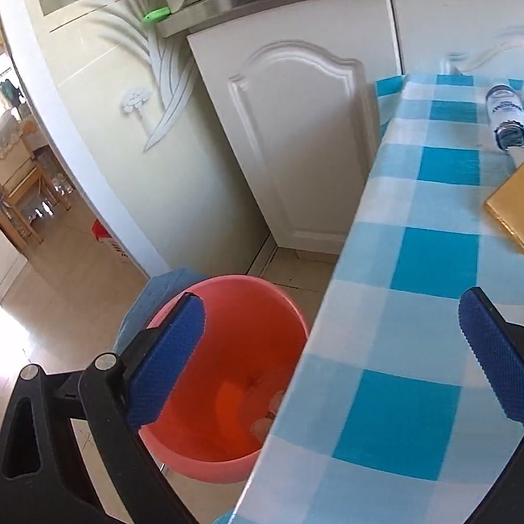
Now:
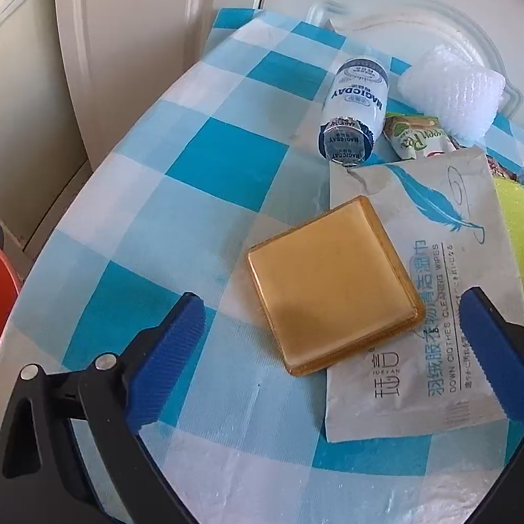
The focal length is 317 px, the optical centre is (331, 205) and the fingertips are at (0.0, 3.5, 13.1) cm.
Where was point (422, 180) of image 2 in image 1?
out of view
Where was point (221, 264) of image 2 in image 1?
[472, 213]
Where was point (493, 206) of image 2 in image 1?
out of view
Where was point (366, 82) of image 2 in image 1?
[507, 98]
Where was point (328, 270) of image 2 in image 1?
out of view
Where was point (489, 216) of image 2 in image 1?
out of view
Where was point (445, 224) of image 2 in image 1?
out of view
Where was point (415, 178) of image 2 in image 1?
out of view
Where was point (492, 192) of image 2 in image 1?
out of view
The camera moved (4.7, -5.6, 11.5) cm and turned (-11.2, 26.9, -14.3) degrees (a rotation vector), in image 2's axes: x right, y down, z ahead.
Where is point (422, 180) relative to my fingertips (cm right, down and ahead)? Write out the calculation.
Same point in image 1: out of view, so can't triangulate
Estimated depth ≈ 14.9 cm
Right of the camera = (x - centre x) * depth / focal length = (422 - 331) * 14.9 / 317 = 4.3 cm
Down from the camera = (y - centre y) * depth / focal length = (180 - 205) * 14.9 / 317 = -1.2 cm
From the fingertips = (right, down, depth) - fingertips = (4.3, -1.2, 14.9) - (0.0, 3.5, 13.1) = (4.3, -4.7, 1.8) cm
Would the fingertips close on that exact spot? no
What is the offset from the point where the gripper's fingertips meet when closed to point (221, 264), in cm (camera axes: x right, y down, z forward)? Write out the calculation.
Same point in image 1: (472, 213)
Lens distortion: too large to triangulate
Estimated depth ≈ 13.8 cm
Right of the camera ≈ -5.1 cm
Down from the camera ≈ 2.7 cm
From the fingertips = (right, down, depth) - fingertips = (-5.1, 2.7, 13.8) - (0.0, 3.5, 13.1) = (-5.1, -0.8, 0.7) cm
Would the fingertips close on that exact spot? no
